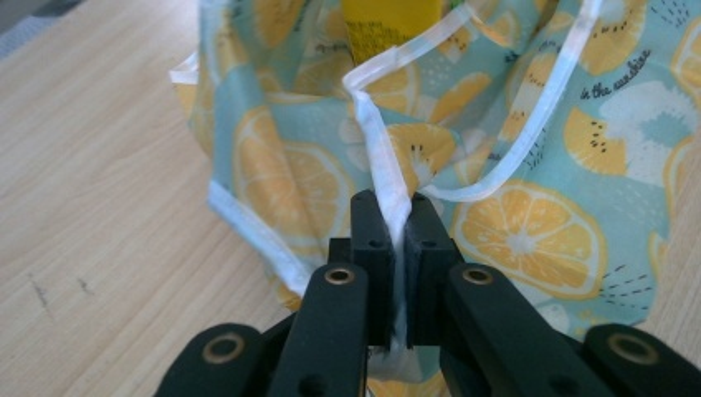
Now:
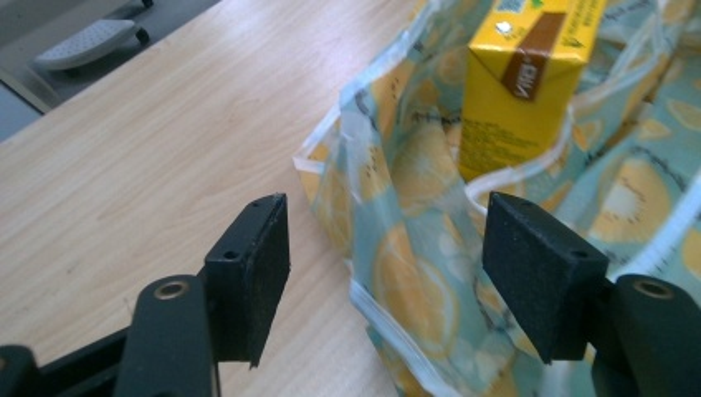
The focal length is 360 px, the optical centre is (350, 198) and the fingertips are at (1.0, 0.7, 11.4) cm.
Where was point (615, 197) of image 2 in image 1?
[522, 95]
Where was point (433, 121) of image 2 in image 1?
[340, 49]
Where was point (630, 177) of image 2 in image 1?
[535, 72]
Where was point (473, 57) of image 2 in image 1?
out of view
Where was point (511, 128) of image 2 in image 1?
[395, 23]
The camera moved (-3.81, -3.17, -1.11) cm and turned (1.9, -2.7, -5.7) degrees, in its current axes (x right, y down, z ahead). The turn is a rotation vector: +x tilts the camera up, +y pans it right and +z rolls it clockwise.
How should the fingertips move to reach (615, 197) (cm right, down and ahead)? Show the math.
Same point in image 1: (522, 95)
Lens distortion: small
Corrected for the turn = (522, 95) rotated by (-1.9, 2.7, 5.7) degrees = (551, 124)
Disparity in y = 124 - 197 = -73 px
Pixels from centre = 124 - 198 = -74 px
Depth = (focal length · move down - pixels from centre · move ahead) / disparity = (360 · (-3.17) - (-74) · (-1.11)) / (-73) = (-1141.2 - 82.14) / (-73) = -1223.34 / (-73) = 16.8 cm
Right of the camera = (x - centre x) · depth / focal length = (615 - 350) · 16.8 / 360 = 12.4 cm
Down from the camera = (y - centre y) · depth / focal length = (197 - 198) · 16.8 / 360 = 0.0 cm
Offset = (right, down, depth) - fingertips = (12.4, 0.0, 16.8) - (1.0, 0.7, 11.4) = (11.4, -0.7, 5.4) cm
Is that point where the fingertips would close? no
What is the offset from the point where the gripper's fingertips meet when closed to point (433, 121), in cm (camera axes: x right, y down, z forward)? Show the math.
Same point in image 1: (340, 49)
Lens distortion: small
Corrected for the turn = (340, 49) rotated by (-1.9, 2.7, 5.7) degrees = (371, 63)
Disparity in x = 371 - 433 = -62 px
Pixels from centre = 371 - 350 = 21 px
Depth = (focal length · move right - pixels from centre · move ahead) / disparity = (360 · (-3.81) - 21 · (-1.11)) / (-62) = (-1371.6 - (-23.31)) / (-62) = -1348.29 / (-62) = 21.7 cm
Right of the camera = (x - centre x) · depth / focal length = (433 - 350) · 21.7 / 360 = 5.0 cm
Down from the camera = (y - centre y) · depth / focal length = (121 - 198) · 21.7 / 360 = -4.6 cm
Offset = (right, down, depth) - fingertips = (5.0, -4.6, 21.7) - (1.0, 0.7, 11.4) = (4.0, -5.3, 10.3) cm
Is that point where the fingertips would close? no
